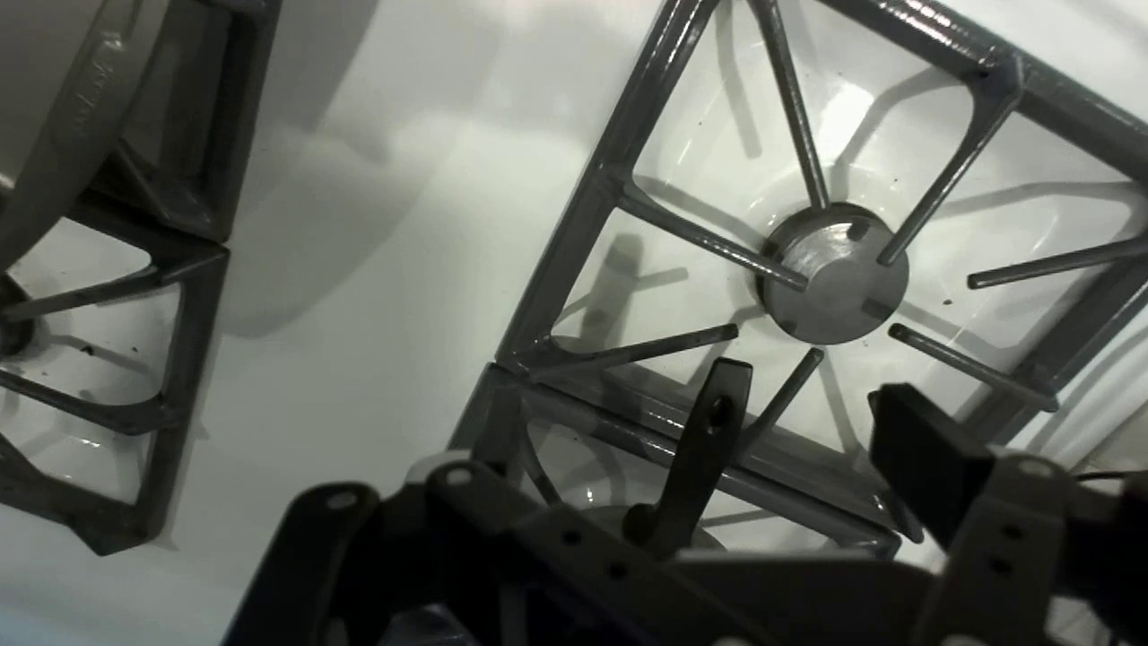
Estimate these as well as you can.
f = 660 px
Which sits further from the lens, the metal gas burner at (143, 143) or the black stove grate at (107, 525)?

the black stove grate

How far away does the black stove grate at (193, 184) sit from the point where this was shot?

30.7 centimetres

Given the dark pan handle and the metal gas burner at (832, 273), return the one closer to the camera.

the dark pan handle

